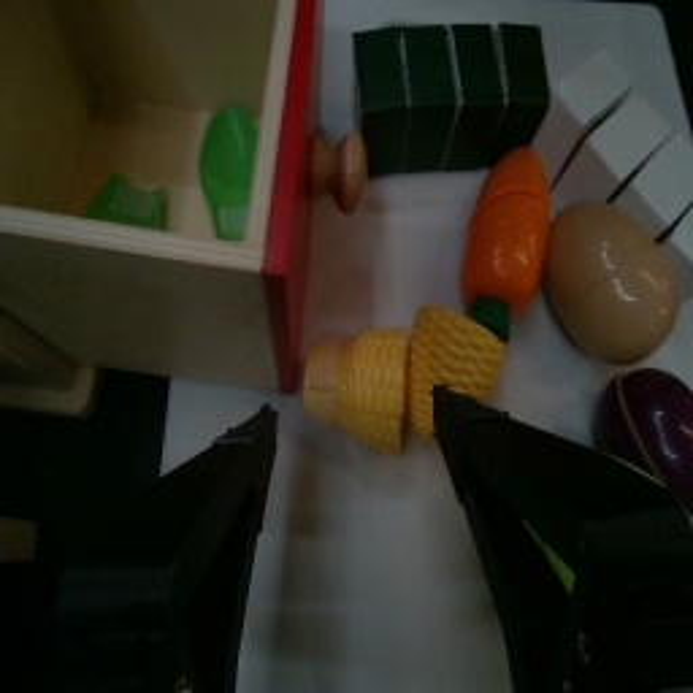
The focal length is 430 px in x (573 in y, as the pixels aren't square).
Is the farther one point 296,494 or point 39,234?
point 296,494

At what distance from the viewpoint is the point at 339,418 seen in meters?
0.158

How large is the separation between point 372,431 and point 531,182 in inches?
4.06

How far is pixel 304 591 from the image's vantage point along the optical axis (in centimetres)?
16.5

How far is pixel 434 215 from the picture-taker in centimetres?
20.6

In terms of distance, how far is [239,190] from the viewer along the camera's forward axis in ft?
0.610

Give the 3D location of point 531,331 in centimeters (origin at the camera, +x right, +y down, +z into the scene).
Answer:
(8.4, -0.6, 19.3)

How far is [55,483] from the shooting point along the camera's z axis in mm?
171

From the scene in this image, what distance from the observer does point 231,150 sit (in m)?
0.190

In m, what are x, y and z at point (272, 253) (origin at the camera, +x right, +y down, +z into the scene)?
(-0.019, -0.018, 0.104)

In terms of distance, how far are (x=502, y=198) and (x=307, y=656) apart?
15.7 centimetres

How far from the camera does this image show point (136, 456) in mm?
175

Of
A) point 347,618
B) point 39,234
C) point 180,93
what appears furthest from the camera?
point 180,93

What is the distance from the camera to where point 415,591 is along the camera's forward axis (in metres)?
0.166

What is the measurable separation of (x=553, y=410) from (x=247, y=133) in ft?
0.541

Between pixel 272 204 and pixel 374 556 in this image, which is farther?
pixel 374 556

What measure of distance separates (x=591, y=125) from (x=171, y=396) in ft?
0.664

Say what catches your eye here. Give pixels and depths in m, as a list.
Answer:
- dark green block [448,77]: 0.184 m
- eggplant [653,423]: 0.153 m
- white board [410,569]: 0.167 m
- carrot [507,223]: 0.172 m
